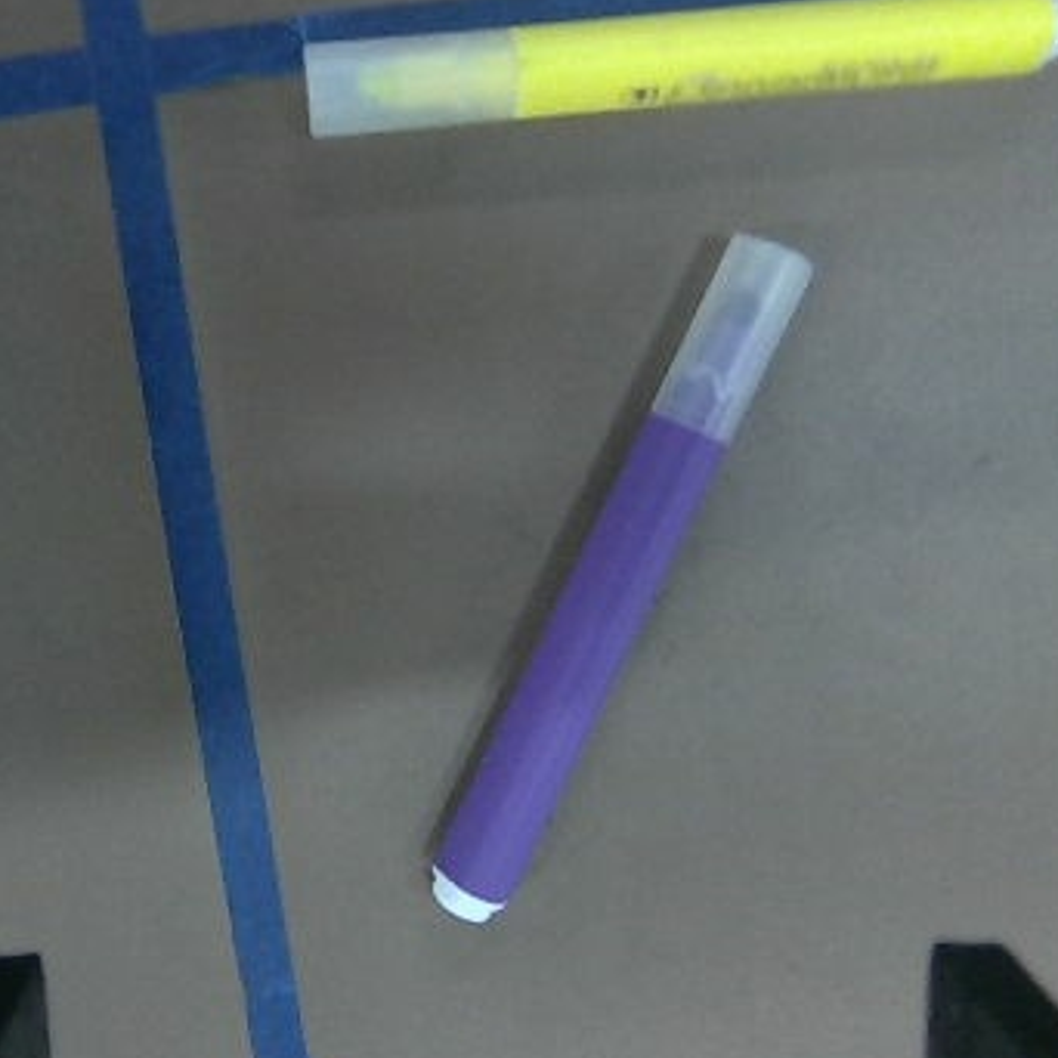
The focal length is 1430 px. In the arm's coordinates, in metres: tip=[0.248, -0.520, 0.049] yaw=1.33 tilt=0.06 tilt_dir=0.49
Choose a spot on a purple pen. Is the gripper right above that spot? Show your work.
Purple pen: pixel (753, 292)
Where the gripper would land: (419, 728)
Offset right in the picture ≈ 0.054 m
Offset up in the picture ≈ 0.074 m
Picture right, in the arm's axes = (cos(yaw), sin(yaw)) = (cos(1.33), sin(1.33)) = (0.238, 0.971)
Picture up, in the arm's axes = (-sin(yaw), cos(yaw)) = (-0.971, 0.238)
Move = offset right × picture right + offset up × picture up = 0.054 × (0.238, 0.971) + 0.074 × (-0.971, 0.238) = (-0.059, 0.070) m
Target = tip + move = (0.248, -0.520) + (-0.059, 0.070) = (0.189, -0.450) m
Length of the move = √((-0.059)² + 0.070²) = 0.092 m
Lined up (within 0.02 m)? 0.092 ≥ 0.02, so no
